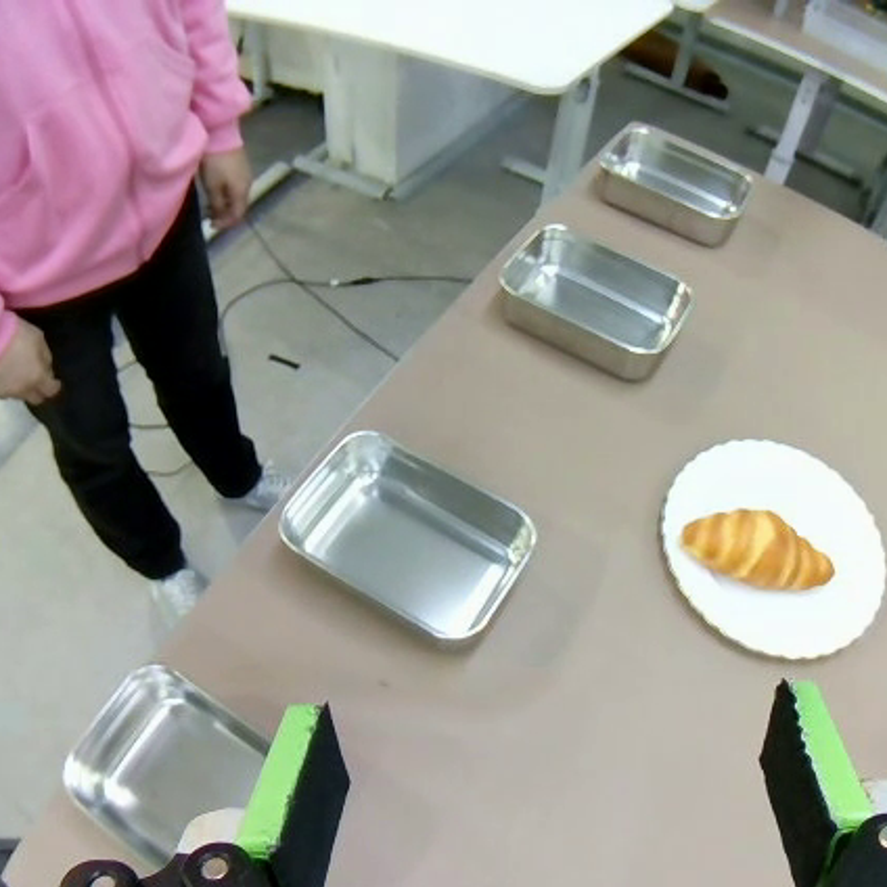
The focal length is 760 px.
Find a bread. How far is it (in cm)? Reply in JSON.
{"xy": [749, 544], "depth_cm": 62.5}
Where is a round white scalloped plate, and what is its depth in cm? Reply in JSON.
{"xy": [781, 480], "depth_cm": 69.9}
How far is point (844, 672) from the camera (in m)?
0.618
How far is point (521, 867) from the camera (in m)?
0.517
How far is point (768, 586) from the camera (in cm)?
62.6
